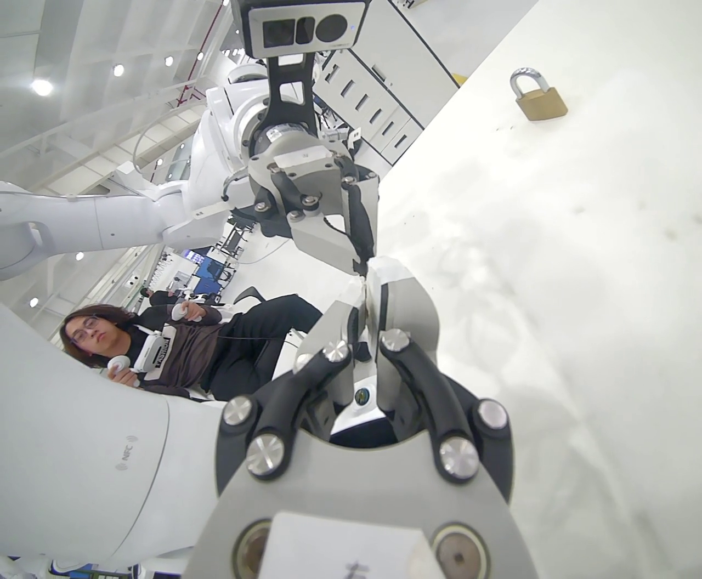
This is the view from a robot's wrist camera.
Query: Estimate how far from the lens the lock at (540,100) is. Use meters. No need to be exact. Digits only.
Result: 0.25
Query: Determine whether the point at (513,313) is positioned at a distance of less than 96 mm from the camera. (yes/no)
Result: no
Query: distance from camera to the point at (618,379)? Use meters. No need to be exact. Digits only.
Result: 0.14
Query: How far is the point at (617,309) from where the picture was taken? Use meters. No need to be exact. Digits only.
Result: 0.16
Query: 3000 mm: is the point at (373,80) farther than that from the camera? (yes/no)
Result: no
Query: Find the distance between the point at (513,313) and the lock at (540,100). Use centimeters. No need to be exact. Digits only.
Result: 23
